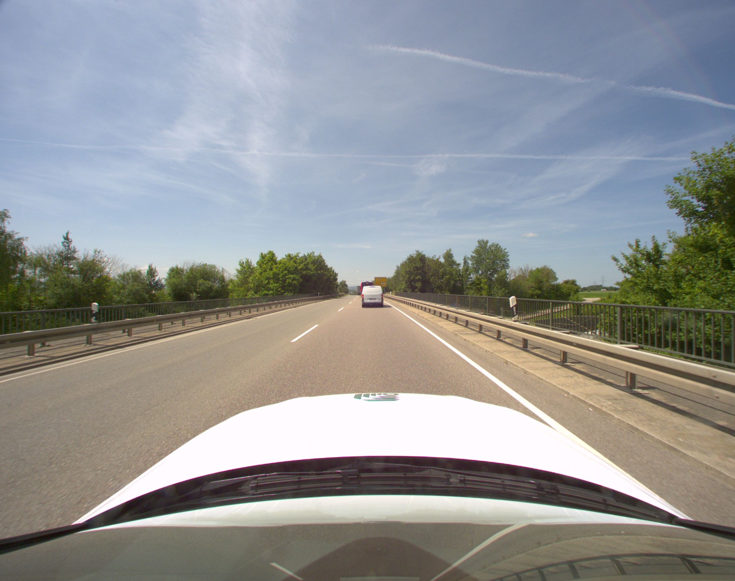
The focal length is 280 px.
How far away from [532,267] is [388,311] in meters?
74.5

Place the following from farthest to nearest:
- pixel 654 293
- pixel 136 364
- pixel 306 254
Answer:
pixel 306 254, pixel 654 293, pixel 136 364

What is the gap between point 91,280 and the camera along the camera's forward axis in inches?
1429

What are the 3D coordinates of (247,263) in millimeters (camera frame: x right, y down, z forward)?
(-19126, -3792, 42054)

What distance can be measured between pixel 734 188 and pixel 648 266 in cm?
236

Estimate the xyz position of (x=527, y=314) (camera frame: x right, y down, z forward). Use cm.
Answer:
(580, 96, 1034)

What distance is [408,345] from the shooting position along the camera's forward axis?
7376 millimetres

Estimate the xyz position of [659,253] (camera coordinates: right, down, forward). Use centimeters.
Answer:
(862, -105, 828)

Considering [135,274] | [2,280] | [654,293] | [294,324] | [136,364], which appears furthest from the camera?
[135,274]

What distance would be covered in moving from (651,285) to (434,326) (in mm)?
6581

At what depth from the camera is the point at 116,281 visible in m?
43.3

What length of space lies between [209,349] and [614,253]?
1332 centimetres

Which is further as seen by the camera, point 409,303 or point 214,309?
point 409,303

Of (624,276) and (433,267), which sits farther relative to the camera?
(433,267)

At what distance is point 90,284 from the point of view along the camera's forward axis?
35413 mm

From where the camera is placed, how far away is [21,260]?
97.7 feet

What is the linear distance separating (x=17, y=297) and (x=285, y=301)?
103ft

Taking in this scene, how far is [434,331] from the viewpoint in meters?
9.59

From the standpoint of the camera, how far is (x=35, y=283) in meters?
32.1

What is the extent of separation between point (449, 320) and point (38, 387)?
11.9m

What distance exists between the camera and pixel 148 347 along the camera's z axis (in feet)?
26.8

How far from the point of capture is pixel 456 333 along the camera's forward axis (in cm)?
883

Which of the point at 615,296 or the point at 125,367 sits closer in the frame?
the point at 125,367
